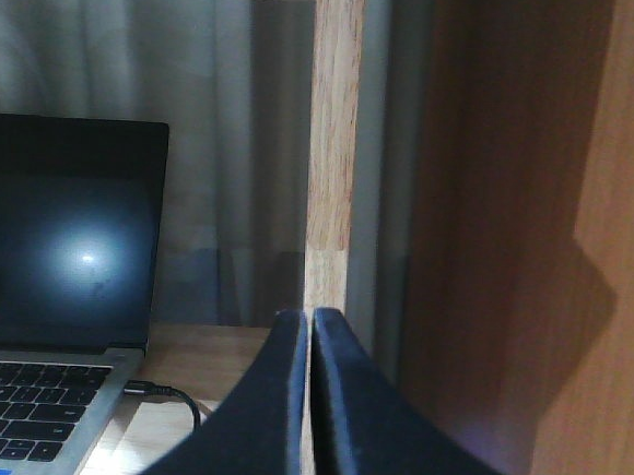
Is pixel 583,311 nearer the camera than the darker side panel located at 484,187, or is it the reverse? pixel 583,311
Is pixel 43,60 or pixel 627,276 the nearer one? pixel 627,276
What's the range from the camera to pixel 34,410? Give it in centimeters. 40.0 centimetres
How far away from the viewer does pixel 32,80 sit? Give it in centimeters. 58.0 centimetres
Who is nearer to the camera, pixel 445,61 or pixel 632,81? pixel 632,81
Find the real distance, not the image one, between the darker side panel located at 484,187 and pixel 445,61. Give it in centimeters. 17.7 centimetres
